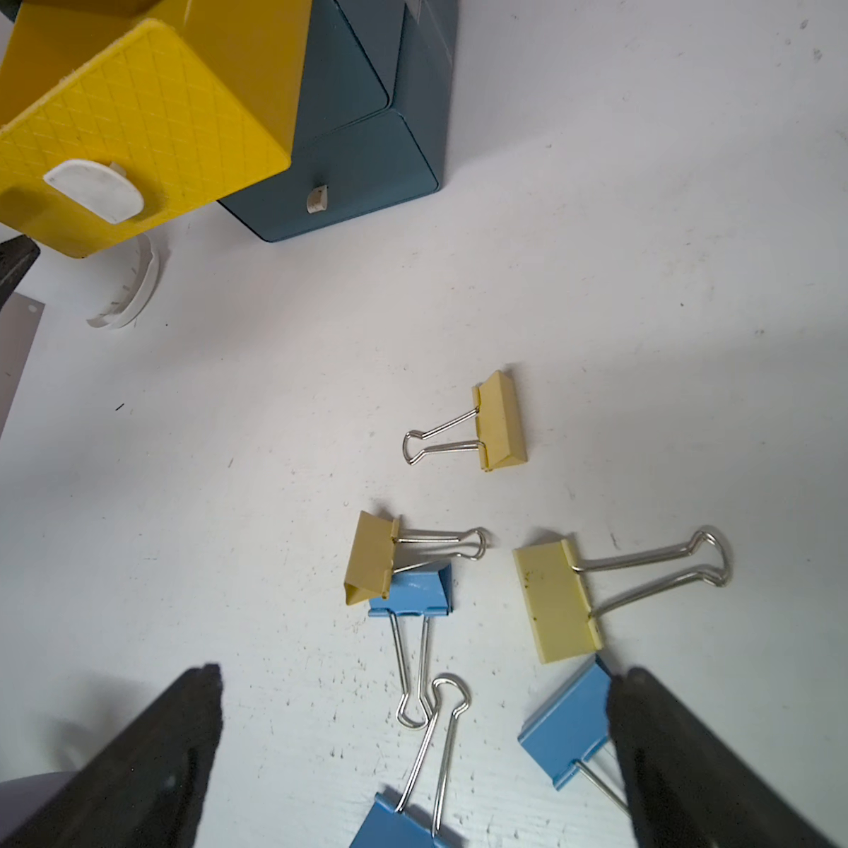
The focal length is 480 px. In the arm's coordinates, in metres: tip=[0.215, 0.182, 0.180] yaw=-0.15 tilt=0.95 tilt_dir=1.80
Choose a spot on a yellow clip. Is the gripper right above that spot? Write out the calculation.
Yellow clip: pixel (500, 443)
Spot straight below the gripper: (565, 659)
Gap right in the picture ≈ -0.026 m
Gap up in the picture ≈ 0.105 m
Picture right, in the arm's axes = (cos(yaw), sin(yaw)) = (cos(-0.15), sin(-0.15)) = (0.989, -0.149)
Picture up, in the arm's axes = (-sin(yaw), cos(yaw)) = (0.149, 0.989)
Move = gap right * picture right + gap up * picture up = -0.026 * (0.989, -0.149) + 0.105 * (0.149, 0.989) = (-0.010, 0.108) m
New position = tip + move = (0.215, 0.182) + (-0.010, 0.108) = (0.205, 0.290) m
Length of the move = sqrt((-0.010)^2 + 0.108^2) = 0.108 m
Lined up (within 0.02 m)? 0.108 >= 0.02, so no
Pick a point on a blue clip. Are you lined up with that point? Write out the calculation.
Blue clip: pixel (420, 590)
Spot straight below the gripper: (565, 659)
Gap right in the picture ≈ -0.077 m
Gap up in the picture ≈ 0.031 m
Picture right, in the arm's axes = (cos(yaw), sin(yaw)) = (cos(-0.15), sin(-0.15)) = (0.989, -0.149)
Picture up, in the arm's axes = (-sin(yaw), cos(yaw)) = (0.149, 0.989)
Move = gap right * picture right + gap up * picture up = -0.077 * (0.989, -0.149) + 0.031 * (0.149, 0.989) = (-0.072, 0.042) m
New position = tip + move = (0.215, 0.182) + (-0.072, 0.042) = (0.143, 0.224) m
Length of the move = sqrt((-0.072)^2 + 0.042^2) = 0.083 m
Lined up (within 0.02 m)? 0.083 >= 0.02, so no
